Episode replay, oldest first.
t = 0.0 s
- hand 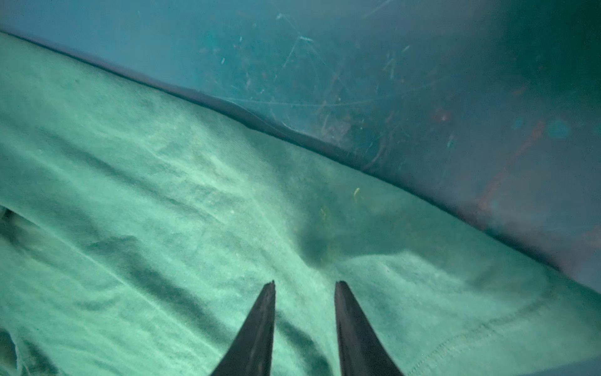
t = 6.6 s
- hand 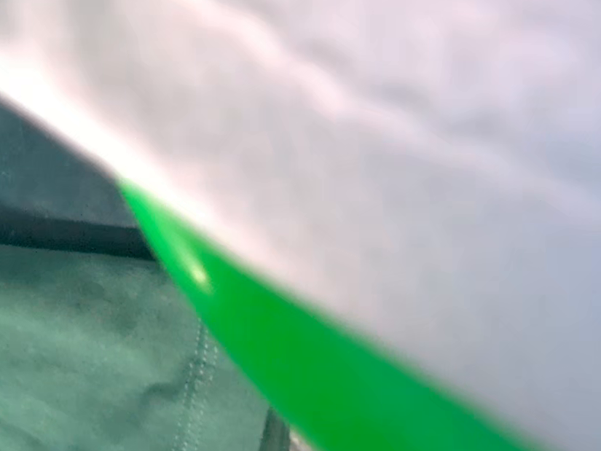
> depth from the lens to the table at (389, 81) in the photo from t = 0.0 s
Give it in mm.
100mm
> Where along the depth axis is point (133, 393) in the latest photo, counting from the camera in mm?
149mm
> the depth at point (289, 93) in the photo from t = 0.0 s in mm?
112mm
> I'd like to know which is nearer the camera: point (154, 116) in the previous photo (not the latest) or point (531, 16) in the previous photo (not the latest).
point (531, 16) in the previous photo (not the latest)
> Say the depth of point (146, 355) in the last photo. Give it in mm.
146mm
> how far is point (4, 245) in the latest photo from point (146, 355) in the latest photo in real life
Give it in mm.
57mm
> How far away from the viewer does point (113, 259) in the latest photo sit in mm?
139mm
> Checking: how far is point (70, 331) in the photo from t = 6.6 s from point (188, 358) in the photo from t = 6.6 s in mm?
39mm
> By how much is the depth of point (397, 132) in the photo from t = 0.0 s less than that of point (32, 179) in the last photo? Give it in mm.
30mm
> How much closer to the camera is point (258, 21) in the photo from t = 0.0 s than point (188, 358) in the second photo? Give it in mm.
38mm
